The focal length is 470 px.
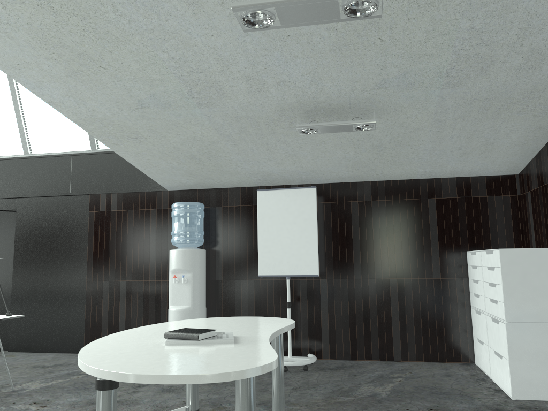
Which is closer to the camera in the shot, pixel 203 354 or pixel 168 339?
pixel 203 354

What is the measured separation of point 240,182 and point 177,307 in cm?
157

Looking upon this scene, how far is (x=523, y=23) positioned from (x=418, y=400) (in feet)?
9.18

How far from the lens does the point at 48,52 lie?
9.99 feet

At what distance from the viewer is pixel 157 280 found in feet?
18.9

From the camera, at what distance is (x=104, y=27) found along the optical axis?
2792mm

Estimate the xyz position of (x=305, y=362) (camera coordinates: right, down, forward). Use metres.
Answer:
(0.32, 1.58, 4.78)

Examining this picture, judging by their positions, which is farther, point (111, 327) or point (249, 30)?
point (111, 327)

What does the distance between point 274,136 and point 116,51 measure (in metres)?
1.63

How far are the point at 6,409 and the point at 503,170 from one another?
508 cm

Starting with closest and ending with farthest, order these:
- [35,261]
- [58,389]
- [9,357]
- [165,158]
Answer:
[58,389], [165,158], [9,357], [35,261]

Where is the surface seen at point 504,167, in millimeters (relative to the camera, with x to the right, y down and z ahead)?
(2396, -392, 4935)

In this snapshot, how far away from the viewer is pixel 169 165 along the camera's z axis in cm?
500

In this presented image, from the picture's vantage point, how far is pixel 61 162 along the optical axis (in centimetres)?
623

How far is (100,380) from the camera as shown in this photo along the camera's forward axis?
5.76ft

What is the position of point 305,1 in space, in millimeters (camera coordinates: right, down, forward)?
(127, -817, 1900)

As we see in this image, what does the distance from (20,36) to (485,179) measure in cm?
454

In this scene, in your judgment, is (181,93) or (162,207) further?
(162,207)

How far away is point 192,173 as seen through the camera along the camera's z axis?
5.26 metres

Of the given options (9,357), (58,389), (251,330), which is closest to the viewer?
(251,330)

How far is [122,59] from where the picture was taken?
3.11 meters

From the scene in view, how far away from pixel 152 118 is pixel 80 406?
237 centimetres

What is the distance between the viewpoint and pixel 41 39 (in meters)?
2.91
